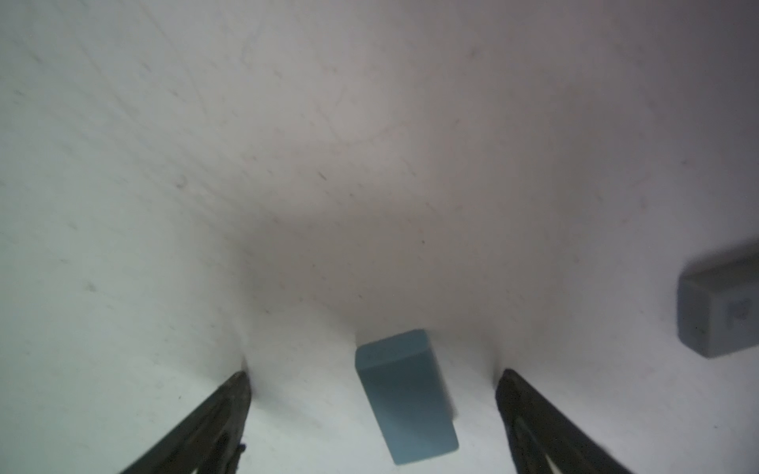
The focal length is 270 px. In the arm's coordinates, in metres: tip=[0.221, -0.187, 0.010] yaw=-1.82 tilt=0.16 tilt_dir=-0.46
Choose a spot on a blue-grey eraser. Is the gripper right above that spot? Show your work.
Blue-grey eraser: at (403, 402)
Going straight down, the gripper lands at: (376, 383)
Error right in the picture ≈ 0.010 m
Error up in the picture ≈ -0.002 m
Picture right, in the arm's axes = (cos(yaw), sin(yaw)) = (cos(-1.82), sin(-1.82)) = (-0.247, -0.969)
Picture up, in the arm's axes = (-sin(yaw), cos(yaw)) = (0.969, -0.247)
Move = error right × picture right + error up × picture up = 0.010 × (-0.247, -0.969) + (-0.002) × (0.969, -0.247) = (-0.004, -0.009) m
Goal = tip + move = (0.221, -0.187) + (-0.004, -0.009) = (0.217, -0.196) m
Distance to move = √((-0.004)² + (-0.009)²) = 0.010 m
Lined up (within 0.02 m)? 0.010 < 0.02, so yes
